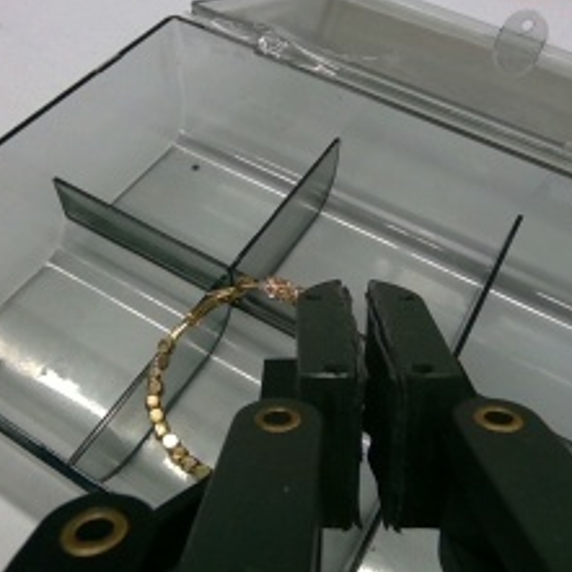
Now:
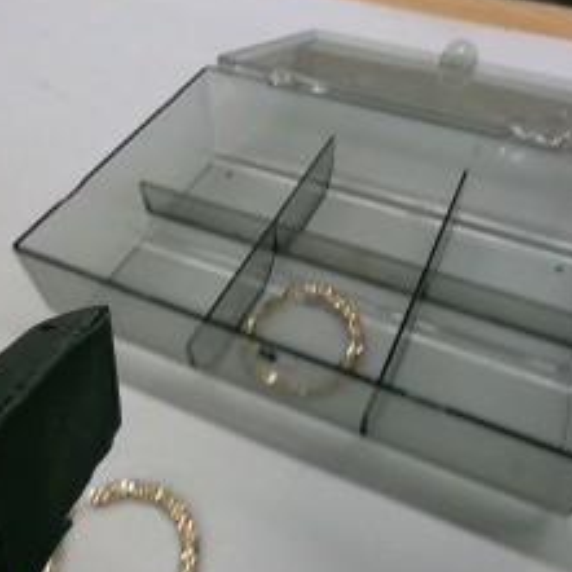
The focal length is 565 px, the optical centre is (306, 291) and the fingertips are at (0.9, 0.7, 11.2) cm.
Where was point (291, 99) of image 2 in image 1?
[286, 76]
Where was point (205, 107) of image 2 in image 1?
[168, 70]
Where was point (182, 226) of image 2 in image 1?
[112, 244]
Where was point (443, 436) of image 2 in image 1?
out of view
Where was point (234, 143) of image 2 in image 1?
[207, 124]
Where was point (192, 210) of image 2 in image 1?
[124, 230]
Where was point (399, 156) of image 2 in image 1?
[428, 177]
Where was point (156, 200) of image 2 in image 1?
[76, 206]
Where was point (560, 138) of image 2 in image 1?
out of view
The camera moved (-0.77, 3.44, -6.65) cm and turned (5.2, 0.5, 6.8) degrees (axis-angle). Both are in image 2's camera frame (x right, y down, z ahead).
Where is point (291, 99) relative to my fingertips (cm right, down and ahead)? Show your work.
Match in image 1: (286, 76)
Lens distortion: small
With the camera's turn undone = (286, 76) rotated by (-5.2, -0.5, -6.8) degrees = (260, 137)
Parallax in y = 137 − 99 = 38 px
Pixels from centre = 137 − 291 = -154 px
Depth = (focal length × move down − pixels from centre × move ahead) ÷ parallax = (565 × 3.44 − (-154) × (-6.65)) ÷ 38 = (1943.6 − 1024.1) ÷ 38 = 919.5 ÷ 38 = 24.2 cm
Right of the camera = (x − centre x) × depth ÷ focal length = (291 − 306) × 24.2 ÷ 565 = -0.6 cm
Down from the camera = (y − centre y) × depth ÷ focal length = (99 − 291) × 24.2 ÷ 565 = -8.2 cm
From the fingertips = (right, down, depth) − fingertips = (-0.6, -8.2, 24.2) − (0.9, 0.7, 11.2) = (-1.5, -8.9, 13.0) cm
If I closed now, would that point be between the fingertips? no
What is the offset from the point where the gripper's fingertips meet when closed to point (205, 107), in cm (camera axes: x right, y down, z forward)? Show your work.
Match in image 1: (168, 70)
Lens distortion: small
With the camera's turn undone = (168, 70) rotated by (-5.2, -0.5, -6.8) degrees = (145, 144)
Parallax in x = 145 − 205 = -60 px
Pixels from centre = 145 − 306 = -161 px
Depth = (focal length × move right − pixels from centre × move ahead) ÷ parallax = (565 × (-0.77) − (-161) × (-6.65)) ÷ (-60) = (-435.05 − 1070.65) ÷ (-60) = -1505.7 ÷ (-60) = 25.1 cm
Right of the camera = (x − centre x) × depth ÷ focal length = (205 − 306) × 25.1 ÷ 565 = -4.5 cm
Down from the camera = (y − centre y) × depth ÷ focal length = (107 − 291) × 25.1 ÷ 565 = -8.2 cm
From the fingertips = (right, down, depth) − fingertips = (-4.5, -8.2, 25.1) − (0.9, 0.7, 11.2) = (-5.4, -8.9, 13.9) cm
If I closed now, would that point be between the fingertips? no
